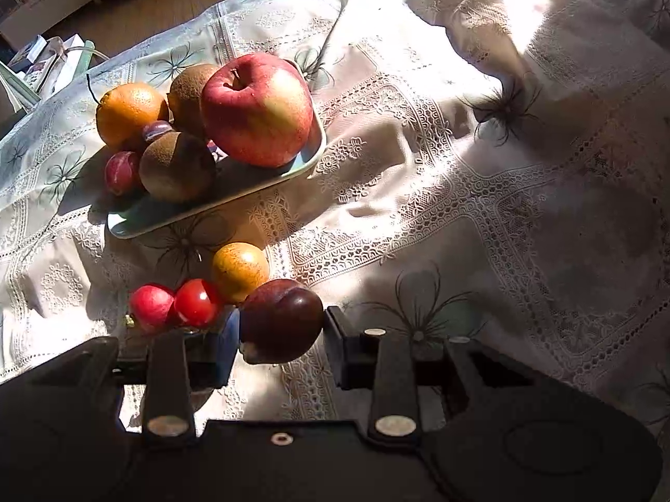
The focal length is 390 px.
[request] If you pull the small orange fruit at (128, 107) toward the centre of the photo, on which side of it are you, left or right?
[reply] right
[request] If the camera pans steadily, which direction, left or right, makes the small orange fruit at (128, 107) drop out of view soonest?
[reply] right
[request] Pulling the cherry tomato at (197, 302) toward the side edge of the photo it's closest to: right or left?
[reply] left
